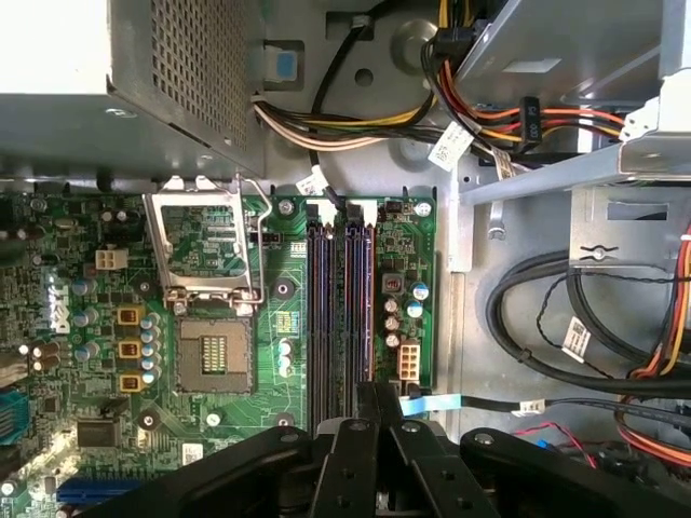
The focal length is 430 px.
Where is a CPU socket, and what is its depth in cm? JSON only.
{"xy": [211, 350], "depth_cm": 23.0}
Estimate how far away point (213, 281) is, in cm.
22.1
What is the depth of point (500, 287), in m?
0.234
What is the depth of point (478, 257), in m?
0.240
